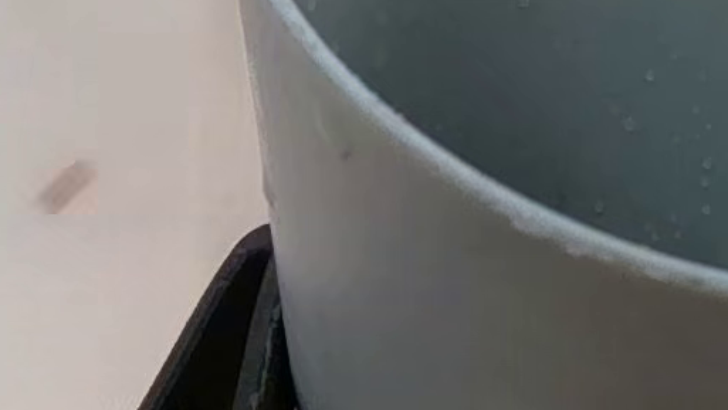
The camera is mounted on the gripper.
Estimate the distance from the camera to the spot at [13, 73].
23.4 cm.

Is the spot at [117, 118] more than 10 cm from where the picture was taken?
Yes.

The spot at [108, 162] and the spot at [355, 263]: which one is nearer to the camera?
The spot at [355, 263].

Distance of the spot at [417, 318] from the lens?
6.5 cm.

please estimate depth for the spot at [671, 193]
12.1 cm.

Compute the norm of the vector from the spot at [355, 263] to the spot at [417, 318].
0.6 cm.

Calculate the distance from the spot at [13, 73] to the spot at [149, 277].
7.2 cm.

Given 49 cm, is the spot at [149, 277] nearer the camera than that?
Yes.

